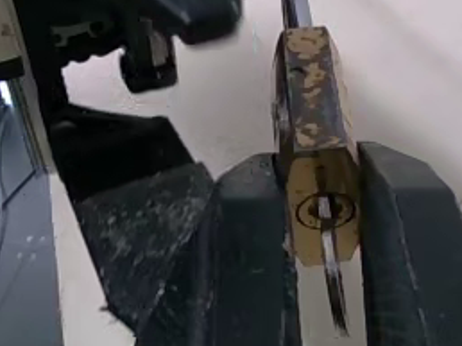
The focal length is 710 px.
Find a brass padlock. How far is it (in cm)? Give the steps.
Pixel: (312, 146)
Edge pixels: (278, 157), (355, 145)
Span in the image = √((355 - 278)² + (157 - 145)²) = 78 px
Physical span ≈ 1.0 cm
Depth = focal length · physical span / span in the image = 710 · 1.0 / 78 = 9.1 cm
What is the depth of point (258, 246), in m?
0.073
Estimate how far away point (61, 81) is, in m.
0.162
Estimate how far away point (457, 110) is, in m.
0.243
